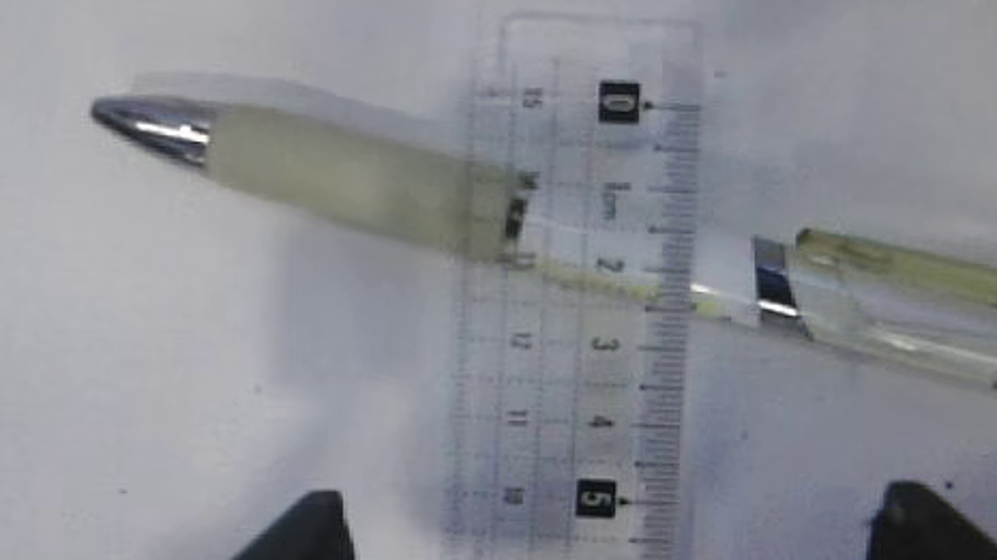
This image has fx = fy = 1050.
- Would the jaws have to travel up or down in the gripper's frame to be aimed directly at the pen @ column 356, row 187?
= up
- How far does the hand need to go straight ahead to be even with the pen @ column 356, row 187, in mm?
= 29
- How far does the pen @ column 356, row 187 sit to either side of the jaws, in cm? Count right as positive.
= -3.1
